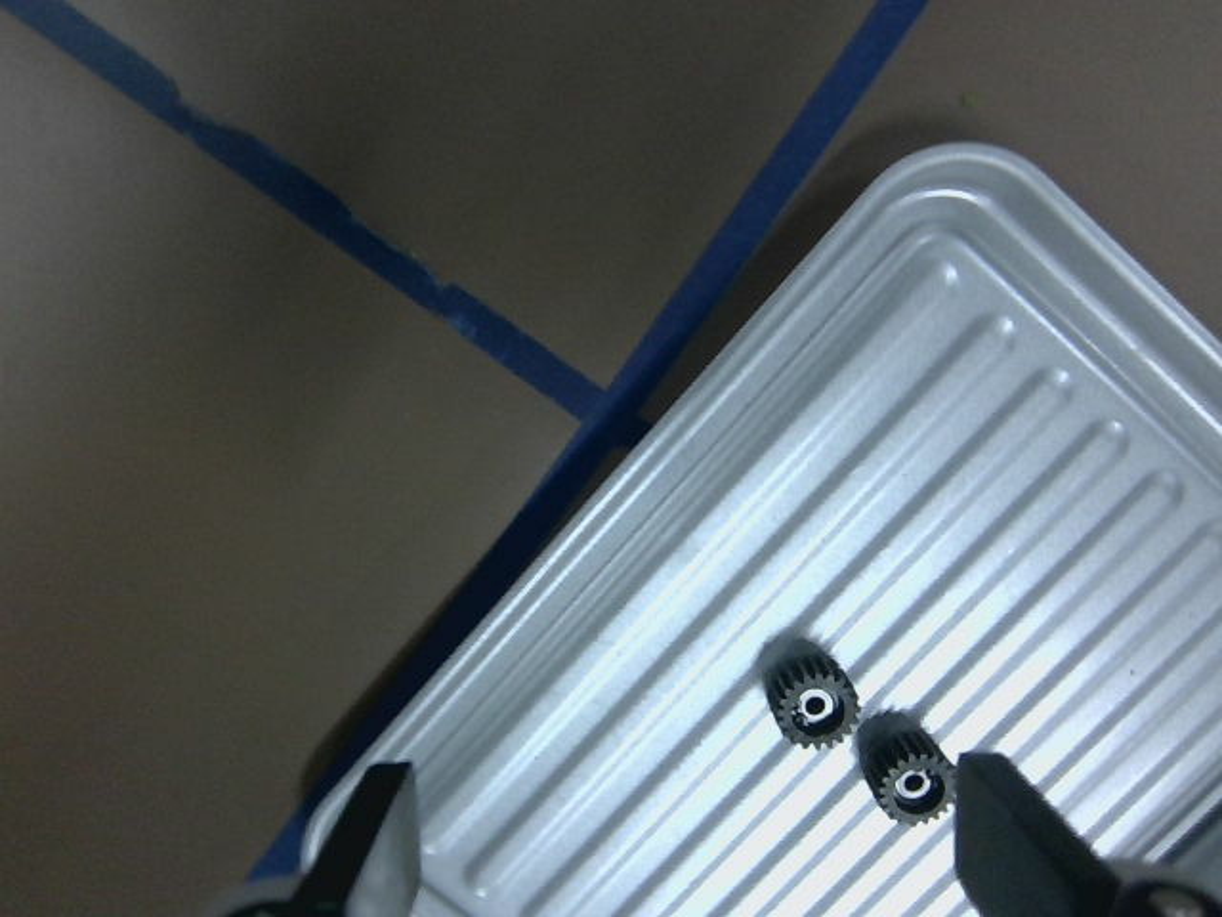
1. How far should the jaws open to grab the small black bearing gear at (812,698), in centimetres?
Approx. 2.1 centimetres.
